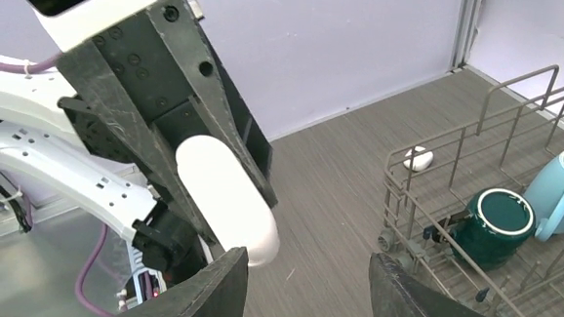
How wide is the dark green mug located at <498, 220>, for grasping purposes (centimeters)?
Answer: 9.8 centimeters, roughly.
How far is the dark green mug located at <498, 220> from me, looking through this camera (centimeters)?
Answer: The depth is 46.7 centimeters.
